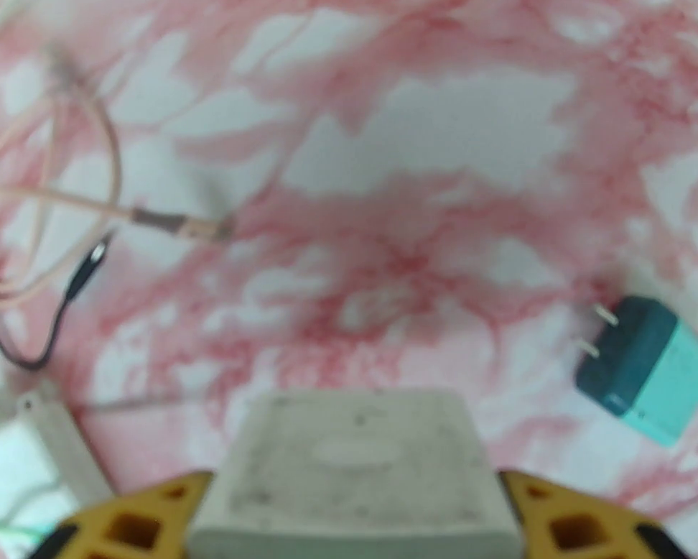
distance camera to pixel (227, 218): 16.6cm
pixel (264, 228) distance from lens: 16.6cm
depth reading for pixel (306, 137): 16.4cm
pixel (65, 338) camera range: 17.3cm
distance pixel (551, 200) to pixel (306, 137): 9.0cm
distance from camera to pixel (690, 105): 15.1cm
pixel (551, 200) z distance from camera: 15.8cm
